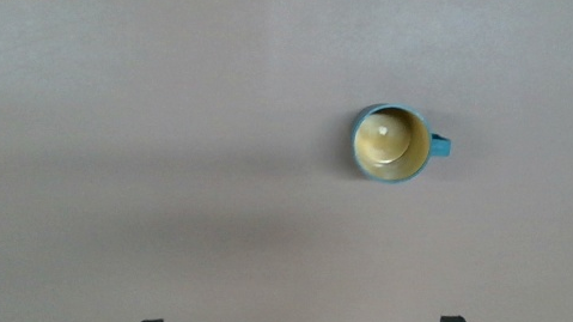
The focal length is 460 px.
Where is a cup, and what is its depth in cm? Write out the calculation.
Position in the image: (394, 140)
Endpoints: (356, 163), (425, 120)
Size in pixels = √((425 - 356)² + (163 - 120)²) = 81 px
Physical size ≈ 9.6 cm
Distance = focal length · physical size / size in pixels = 460 · 9.6 / 81 = 54.5 cm
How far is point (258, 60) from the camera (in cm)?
55.1
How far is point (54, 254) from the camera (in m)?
0.59
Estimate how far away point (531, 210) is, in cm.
57.7
